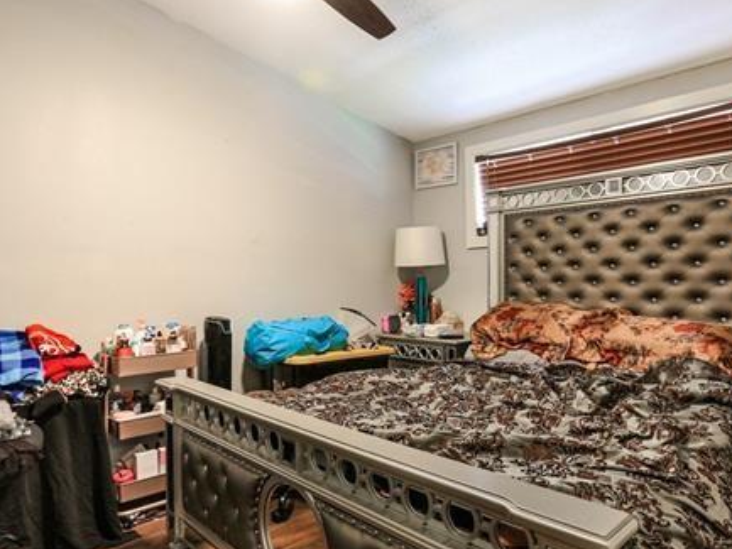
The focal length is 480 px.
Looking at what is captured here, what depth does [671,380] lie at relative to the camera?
5.88 feet

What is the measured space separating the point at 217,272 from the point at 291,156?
916mm

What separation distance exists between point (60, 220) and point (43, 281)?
295mm

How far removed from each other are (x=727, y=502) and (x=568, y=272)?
184 cm

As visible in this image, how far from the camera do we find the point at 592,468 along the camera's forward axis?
1.12 meters

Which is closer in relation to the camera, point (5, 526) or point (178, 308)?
point (5, 526)

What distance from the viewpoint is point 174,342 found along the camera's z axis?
246 centimetres

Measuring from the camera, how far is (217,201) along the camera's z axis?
9.31 ft

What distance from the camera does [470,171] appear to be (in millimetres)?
3510

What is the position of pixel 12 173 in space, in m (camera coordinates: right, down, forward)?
(-1.57, -0.45, 2.20)

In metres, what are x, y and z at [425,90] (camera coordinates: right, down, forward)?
(0.37, -1.14, 3.05)

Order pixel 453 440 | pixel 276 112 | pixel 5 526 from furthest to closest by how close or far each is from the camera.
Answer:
pixel 276 112 > pixel 5 526 > pixel 453 440

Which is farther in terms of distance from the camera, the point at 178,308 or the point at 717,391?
the point at 178,308

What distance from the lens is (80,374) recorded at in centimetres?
213

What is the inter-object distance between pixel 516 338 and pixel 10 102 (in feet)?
8.72

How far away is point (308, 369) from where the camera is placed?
2.78m

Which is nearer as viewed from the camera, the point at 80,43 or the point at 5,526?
the point at 5,526

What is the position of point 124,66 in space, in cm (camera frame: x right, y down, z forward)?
(-123, -105, 253)

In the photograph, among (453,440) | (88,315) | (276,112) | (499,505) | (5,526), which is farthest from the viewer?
(276,112)

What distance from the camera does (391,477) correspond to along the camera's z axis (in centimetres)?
92

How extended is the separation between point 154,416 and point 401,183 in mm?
2425

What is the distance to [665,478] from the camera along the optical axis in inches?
41.7

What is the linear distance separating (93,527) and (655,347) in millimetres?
2571
